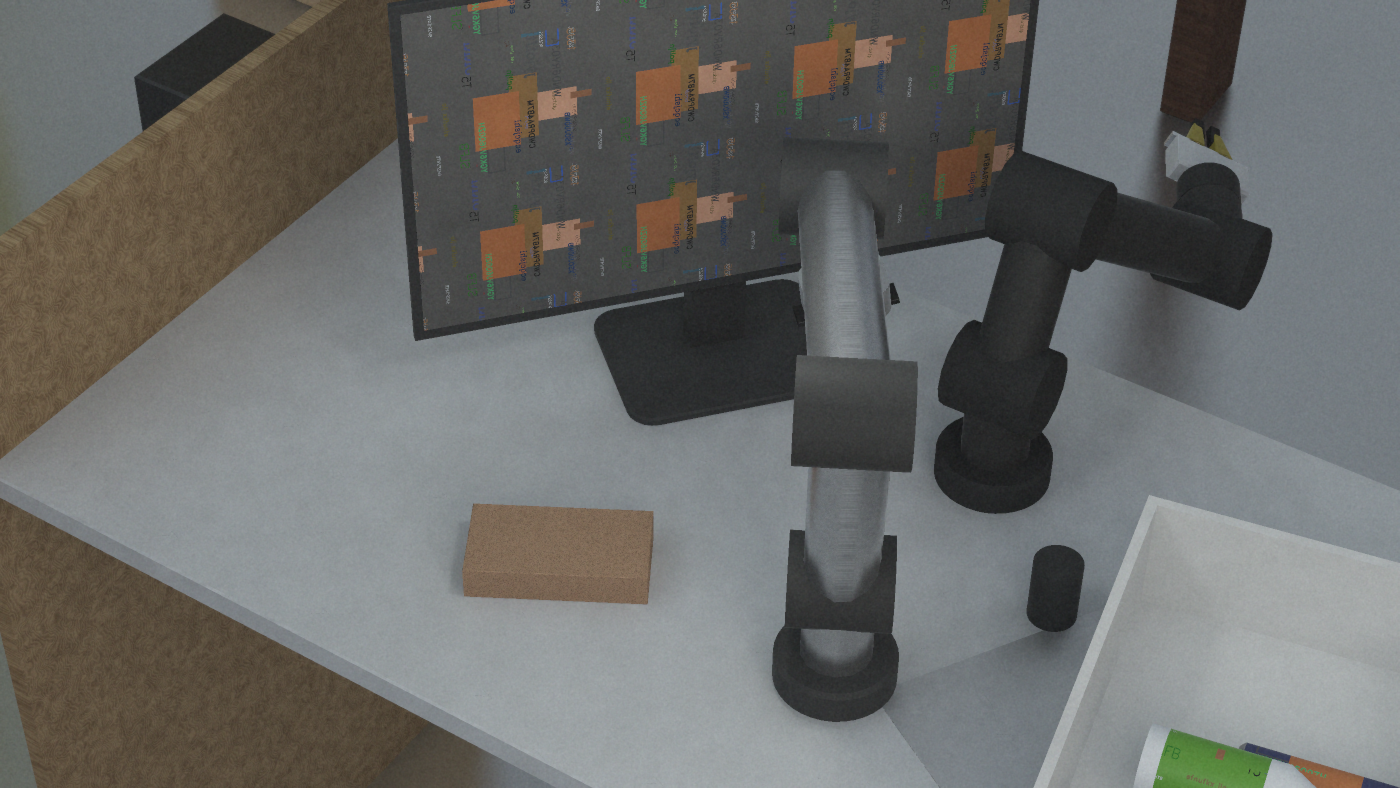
What depth does the camera see the monitor at (681, 164) at? Roughly is fine. Answer in a sentence. Judging by eye, the monitor at (681, 164) is 8 ft from the camera.
Can you tell how far the cylinder at (1055, 588) is from the camera? Roughly is fine. Answer in a sentence. The camera sees the cylinder at (1055, 588) at a depth of 8 ft.
What's the depth of the spot at (1171, 583) in this frame? Roughly is fine. Answer in a sentence. In camera coordinates, the spot at (1171, 583) has a depth of 8 ft.
How far does the camera sit from the box at (558, 554)? Roughly is fine. Answer in a sentence. From the viewpoint of this photo, the box at (558, 554) is 8 ft away.
Please tell me the depth of the spot at (24, 205) as seen from the camera. Roughly is fine. Answer in a sentence. Seen from the camera, the spot at (24, 205) lies at a depth of 14 ft.
Would you say the spot at (381, 154) or the spot at (1293, 536) is farther from the camera? Answer in a sentence. Ranking the spot at (381, 154) and the spot at (1293, 536) by depth, the farther comes out as the spot at (381, 154).
